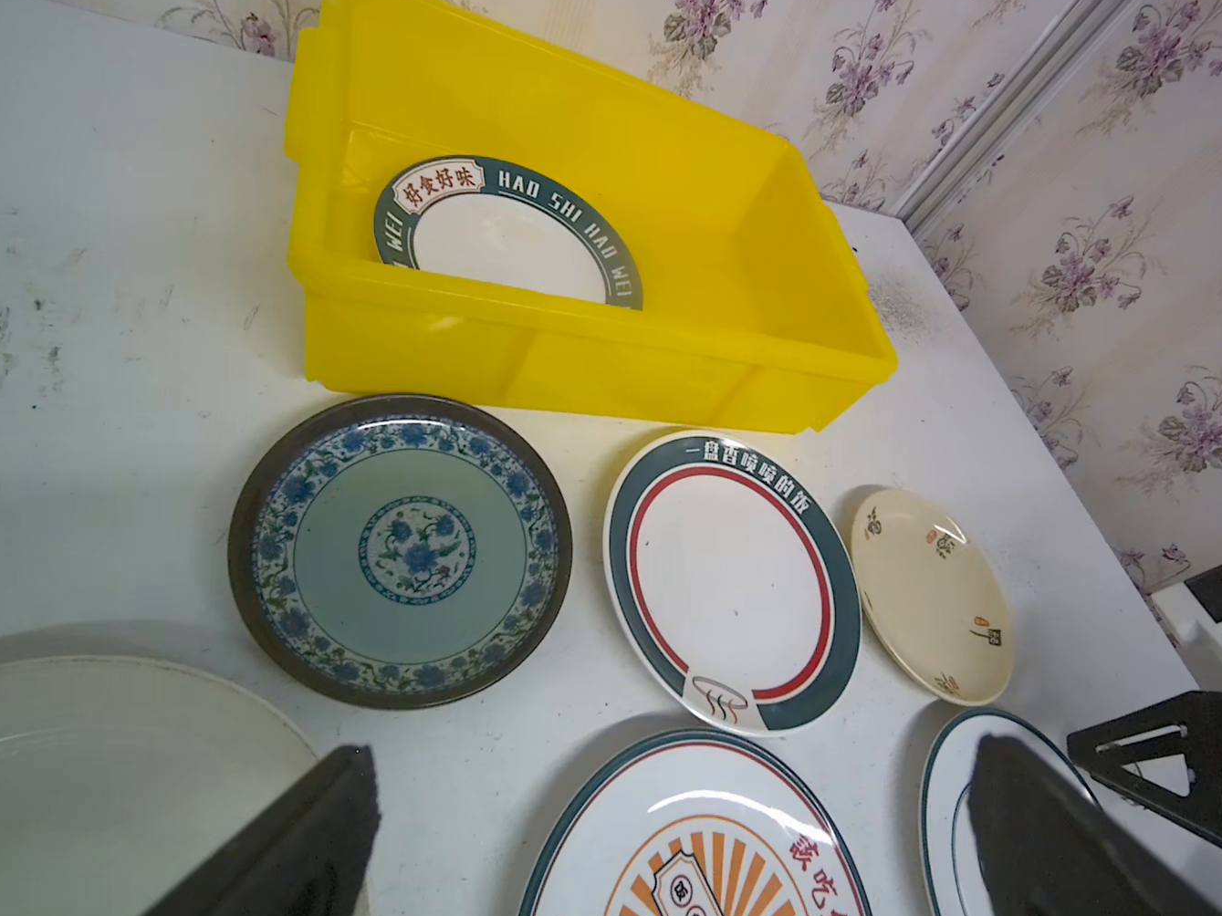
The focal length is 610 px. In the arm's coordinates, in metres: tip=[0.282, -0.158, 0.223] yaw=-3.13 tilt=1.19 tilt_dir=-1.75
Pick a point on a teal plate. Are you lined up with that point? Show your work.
Teal plate: at (398, 549)
Going straight down, the gripper lands at: (438, 893)
Error right in the picture ≈ -0.051 m
Error up in the picture ≈ 0.126 m
Picture right, in the arm's axes = (cos(yaw), sin(yaw)) = (cos(-3.13), sin(-3.13)) = (-1.000, -0.012)
Picture up, in the arm's axes = (-sin(yaw), cos(yaw)) = (0.012, -1.000)
Move = error right × picture right + error up × picture up = -0.051 × (-1.000, -0.012) + 0.126 × (0.012, -1.000) = (0.053, -0.125) m
Target = tip + move = (0.282, -0.158) + (0.053, -0.125) = (0.335, -0.283) m
Distance to move = √(0.053² + (-0.125)²) = 0.136 m
Lined up (within 0.02 m)? 0.136 ≥ 0.02, so no
